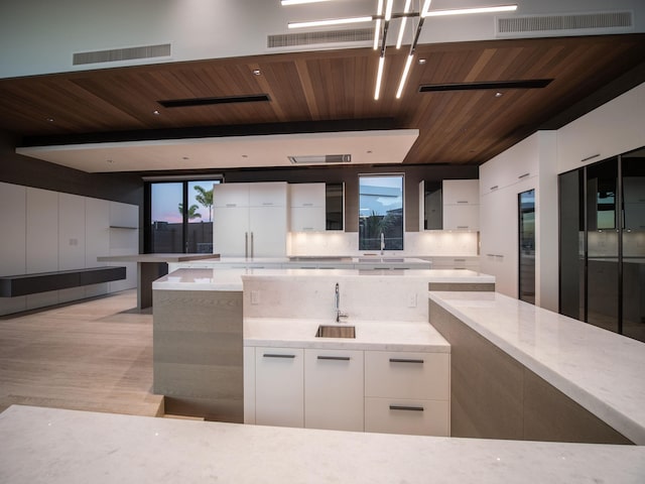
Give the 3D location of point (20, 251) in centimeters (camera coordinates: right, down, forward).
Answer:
(-495, 16, 486)

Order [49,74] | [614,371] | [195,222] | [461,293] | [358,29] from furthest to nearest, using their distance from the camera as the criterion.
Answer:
[195,222]
[49,74]
[358,29]
[461,293]
[614,371]

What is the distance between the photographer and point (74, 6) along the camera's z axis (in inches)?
105

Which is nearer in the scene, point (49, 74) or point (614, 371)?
point (614, 371)

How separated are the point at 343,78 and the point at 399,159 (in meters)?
2.35

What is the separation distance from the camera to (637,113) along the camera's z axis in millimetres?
2510

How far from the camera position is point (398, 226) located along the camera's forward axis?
21.5ft

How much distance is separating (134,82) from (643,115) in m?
4.63

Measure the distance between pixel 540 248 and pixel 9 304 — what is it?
307 inches

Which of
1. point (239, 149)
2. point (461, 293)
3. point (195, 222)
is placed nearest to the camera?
point (461, 293)

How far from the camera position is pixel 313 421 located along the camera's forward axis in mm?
1650

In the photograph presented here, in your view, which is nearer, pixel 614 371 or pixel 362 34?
pixel 614 371

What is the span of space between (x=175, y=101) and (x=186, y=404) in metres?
3.20

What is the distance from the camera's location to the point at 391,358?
5.41 feet

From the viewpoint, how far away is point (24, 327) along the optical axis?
13.2 feet

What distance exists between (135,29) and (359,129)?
2.56m

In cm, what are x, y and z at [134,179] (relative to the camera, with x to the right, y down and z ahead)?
(-471, -155, 741)

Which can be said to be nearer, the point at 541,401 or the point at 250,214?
the point at 541,401

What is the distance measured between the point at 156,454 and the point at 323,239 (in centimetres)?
608

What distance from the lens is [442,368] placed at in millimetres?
1625

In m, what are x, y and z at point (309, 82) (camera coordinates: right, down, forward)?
(-0.13, -1.64, 3.04)

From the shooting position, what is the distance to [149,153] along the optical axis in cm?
464

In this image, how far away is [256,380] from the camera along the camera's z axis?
171 cm
